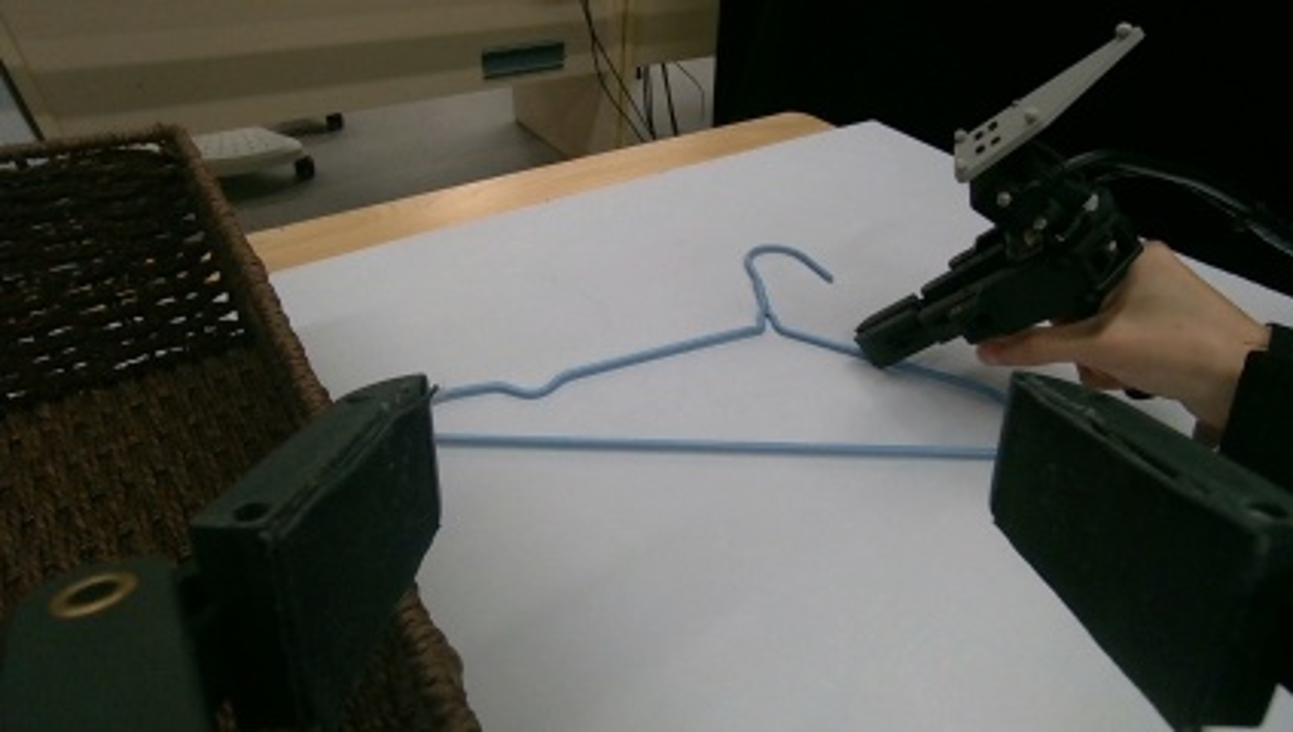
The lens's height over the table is two hundred forty-three millimetres.
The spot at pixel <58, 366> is twenty-one millimetres above the table.
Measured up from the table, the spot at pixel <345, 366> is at zero millimetres.
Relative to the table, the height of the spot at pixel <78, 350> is twenty-five millimetres.
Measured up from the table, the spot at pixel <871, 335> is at twenty-one millimetres.
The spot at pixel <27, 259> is seventy-four millimetres above the table.
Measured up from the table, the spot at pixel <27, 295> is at fifty-eight millimetres.
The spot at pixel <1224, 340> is eighty-one millimetres above the table.
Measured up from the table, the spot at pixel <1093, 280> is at ninety-five millimetres.
